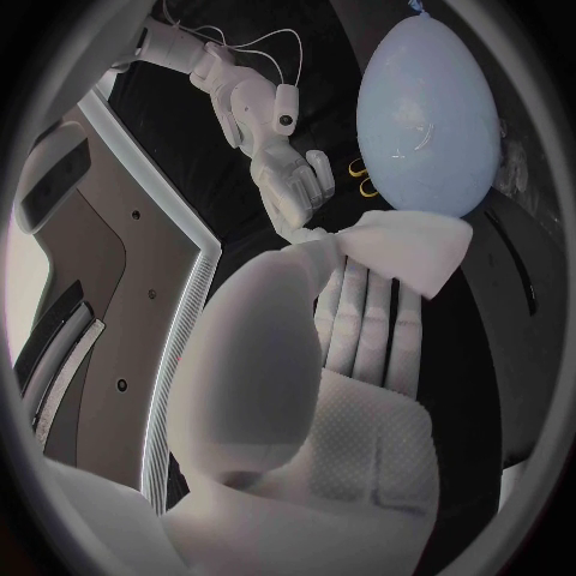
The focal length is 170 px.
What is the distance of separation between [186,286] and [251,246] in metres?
0.648

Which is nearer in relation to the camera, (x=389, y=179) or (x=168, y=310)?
(x=389, y=179)

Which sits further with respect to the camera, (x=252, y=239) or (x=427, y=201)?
(x=252, y=239)

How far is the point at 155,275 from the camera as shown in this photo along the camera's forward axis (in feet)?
3.407

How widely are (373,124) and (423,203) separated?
3.30 inches

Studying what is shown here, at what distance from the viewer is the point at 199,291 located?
1.355 meters

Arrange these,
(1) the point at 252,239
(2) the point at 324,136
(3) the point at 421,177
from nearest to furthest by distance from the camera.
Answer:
(3) the point at 421,177, (2) the point at 324,136, (1) the point at 252,239

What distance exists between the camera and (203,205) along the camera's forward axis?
1.366 m

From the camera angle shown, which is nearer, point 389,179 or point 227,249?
point 389,179

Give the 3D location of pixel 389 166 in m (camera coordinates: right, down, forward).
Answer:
(0.104, -0.103, 0.135)

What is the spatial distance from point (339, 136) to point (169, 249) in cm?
145.4

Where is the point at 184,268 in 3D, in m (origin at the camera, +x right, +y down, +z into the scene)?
(-0.940, -0.144, 1.272)

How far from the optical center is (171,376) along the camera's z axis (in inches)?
39.95

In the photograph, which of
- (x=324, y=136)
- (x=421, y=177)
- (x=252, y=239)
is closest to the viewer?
(x=421, y=177)

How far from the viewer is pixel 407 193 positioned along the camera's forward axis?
138 mm

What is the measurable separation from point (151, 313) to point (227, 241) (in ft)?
3.026

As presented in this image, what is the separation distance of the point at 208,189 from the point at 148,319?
1.004m

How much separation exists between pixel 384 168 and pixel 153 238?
1521 millimetres

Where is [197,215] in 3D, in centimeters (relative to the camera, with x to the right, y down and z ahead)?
(-91.5, -57.7, 140.5)

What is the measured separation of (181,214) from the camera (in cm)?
126.3

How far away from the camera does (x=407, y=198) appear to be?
0.143 metres

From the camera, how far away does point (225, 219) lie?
1.452 m

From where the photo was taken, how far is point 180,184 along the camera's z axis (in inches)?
47.60
